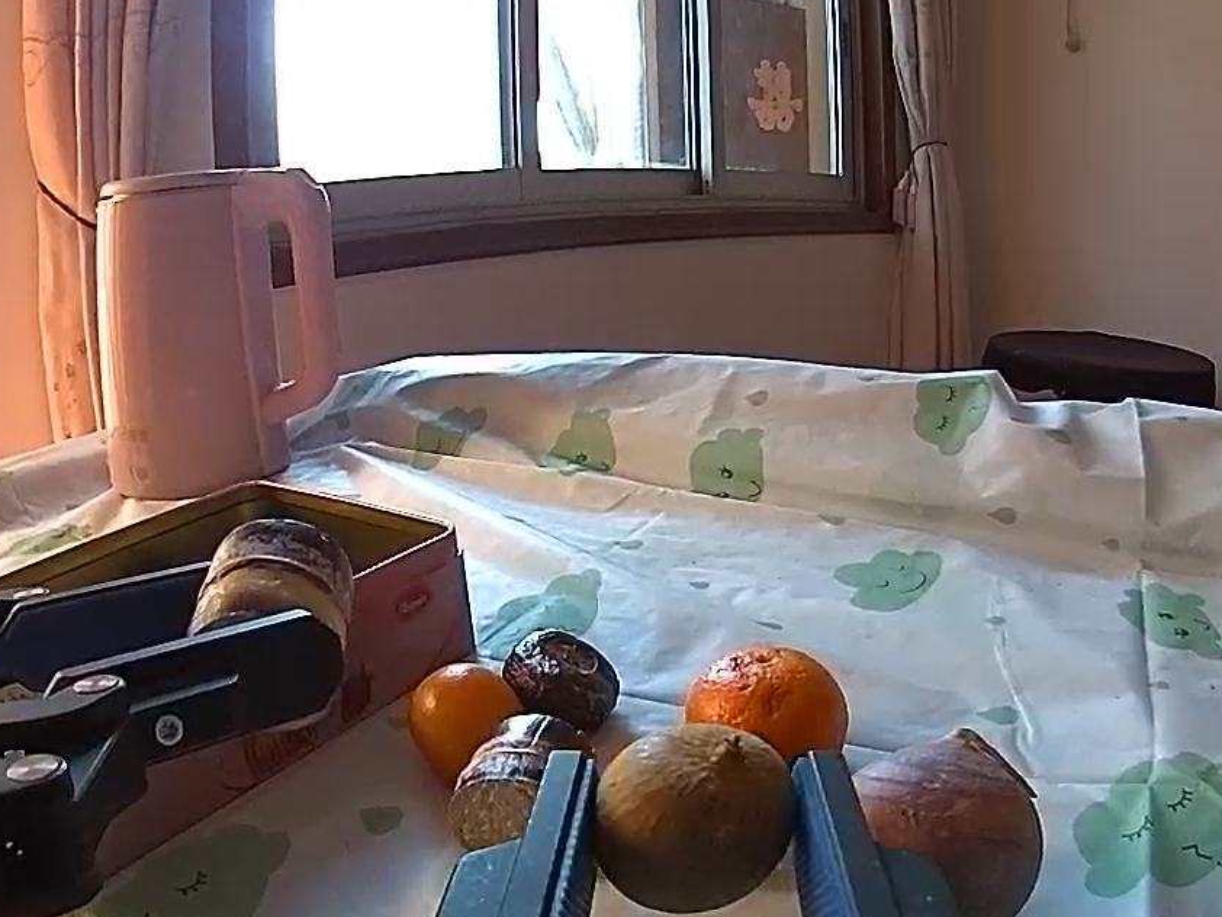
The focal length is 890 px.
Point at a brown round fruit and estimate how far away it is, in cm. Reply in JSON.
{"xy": [695, 813], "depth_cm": 10.4}
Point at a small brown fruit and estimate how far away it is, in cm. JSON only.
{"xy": [946, 800], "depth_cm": 17.2}
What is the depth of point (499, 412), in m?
0.548
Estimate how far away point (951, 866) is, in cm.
16.5
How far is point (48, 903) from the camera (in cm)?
8.0
